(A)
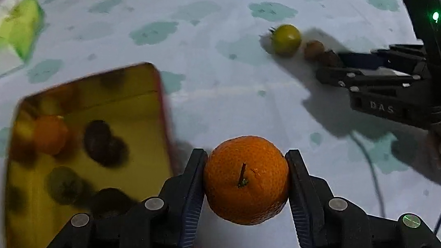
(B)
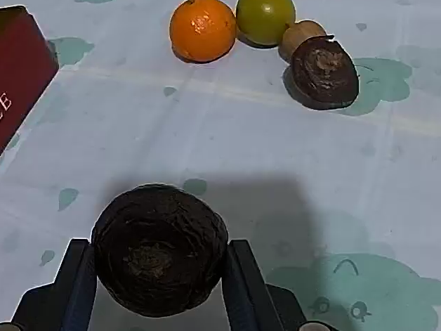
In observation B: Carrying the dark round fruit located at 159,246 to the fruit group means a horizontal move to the right in the frame.
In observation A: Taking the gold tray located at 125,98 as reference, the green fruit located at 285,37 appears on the right side in the photo.
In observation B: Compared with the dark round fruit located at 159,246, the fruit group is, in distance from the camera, farther.
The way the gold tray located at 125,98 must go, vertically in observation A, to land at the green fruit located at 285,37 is up.
